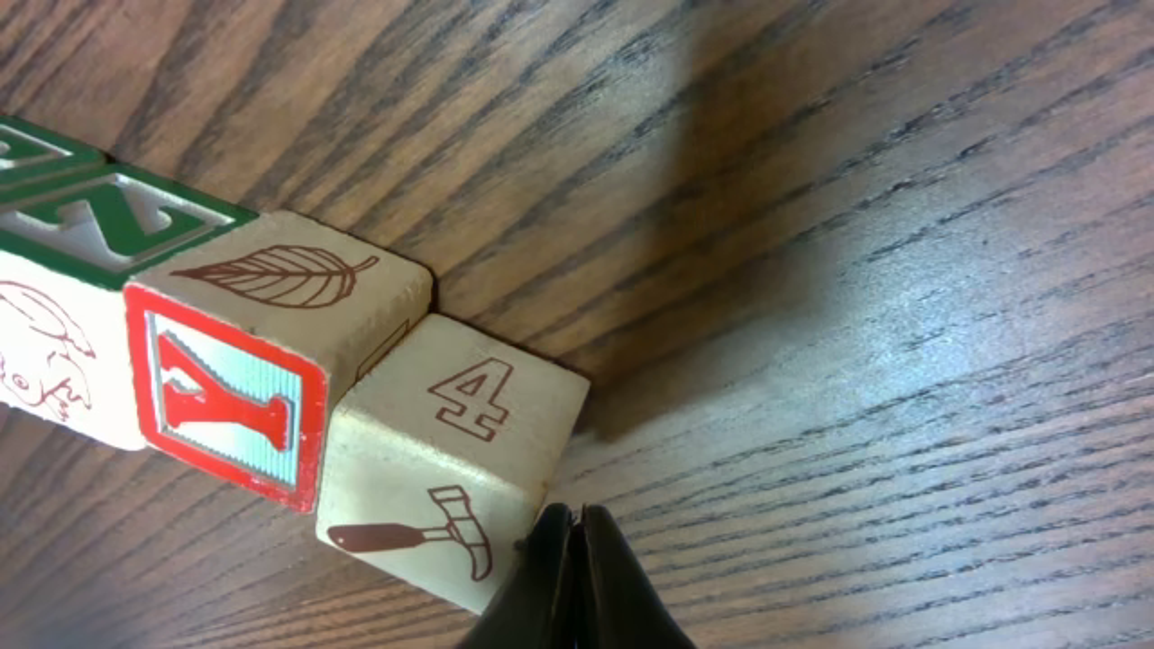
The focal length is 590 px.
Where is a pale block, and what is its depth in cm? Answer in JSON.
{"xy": [271, 314], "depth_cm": 7.5}
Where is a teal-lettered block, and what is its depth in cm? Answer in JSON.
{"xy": [101, 219], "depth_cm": 8.7}
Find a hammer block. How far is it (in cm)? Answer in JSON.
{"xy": [451, 429], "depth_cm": 8.0}
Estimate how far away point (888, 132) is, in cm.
7.5
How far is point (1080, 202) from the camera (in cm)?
7.4
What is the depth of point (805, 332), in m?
0.090
